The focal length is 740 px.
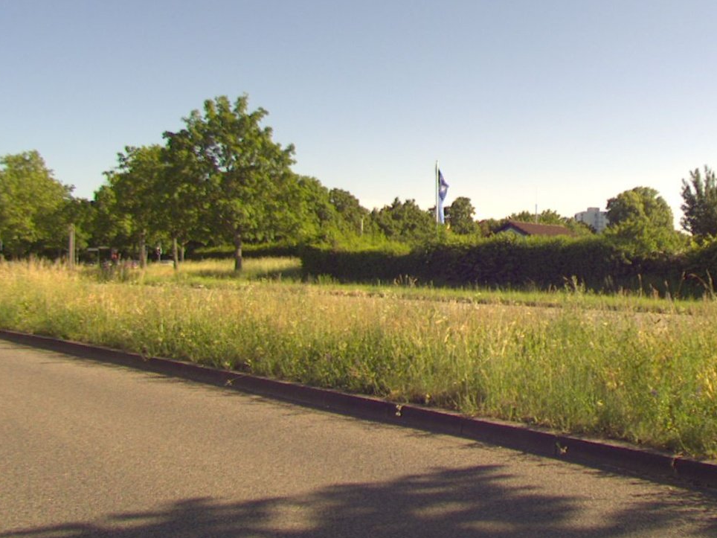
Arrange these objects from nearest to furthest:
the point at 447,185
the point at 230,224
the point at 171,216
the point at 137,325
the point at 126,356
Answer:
the point at 126,356 < the point at 137,325 < the point at 447,185 < the point at 230,224 < the point at 171,216

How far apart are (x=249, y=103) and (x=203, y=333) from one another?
43.5 metres

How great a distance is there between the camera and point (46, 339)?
14.4 meters

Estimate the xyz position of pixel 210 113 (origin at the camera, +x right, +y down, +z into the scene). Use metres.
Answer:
(-10.11, -10.62, 54.07)

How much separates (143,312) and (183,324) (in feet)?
6.96

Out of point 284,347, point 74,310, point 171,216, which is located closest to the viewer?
point 284,347

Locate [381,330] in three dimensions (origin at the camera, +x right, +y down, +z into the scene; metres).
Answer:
(0.29, 0.69, 8.72)

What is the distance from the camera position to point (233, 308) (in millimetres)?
11798

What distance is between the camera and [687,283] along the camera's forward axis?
91.0 ft

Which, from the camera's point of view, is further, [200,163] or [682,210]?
[200,163]

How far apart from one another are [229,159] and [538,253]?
25050mm

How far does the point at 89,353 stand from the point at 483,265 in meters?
25.4

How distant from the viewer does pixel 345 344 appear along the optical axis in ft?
28.9

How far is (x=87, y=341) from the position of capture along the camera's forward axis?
13.3 metres

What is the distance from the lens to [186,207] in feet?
188

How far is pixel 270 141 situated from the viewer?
188ft

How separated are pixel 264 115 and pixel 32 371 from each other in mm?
44030

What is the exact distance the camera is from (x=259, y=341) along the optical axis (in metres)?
9.98

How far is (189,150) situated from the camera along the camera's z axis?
51260 mm

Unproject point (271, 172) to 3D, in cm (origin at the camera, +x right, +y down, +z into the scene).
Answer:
(-646, -717, 5813)

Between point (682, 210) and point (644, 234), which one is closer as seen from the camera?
point (682, 210)

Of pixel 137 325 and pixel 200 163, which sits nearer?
pixel 137 325

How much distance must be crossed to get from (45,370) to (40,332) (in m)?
3.92
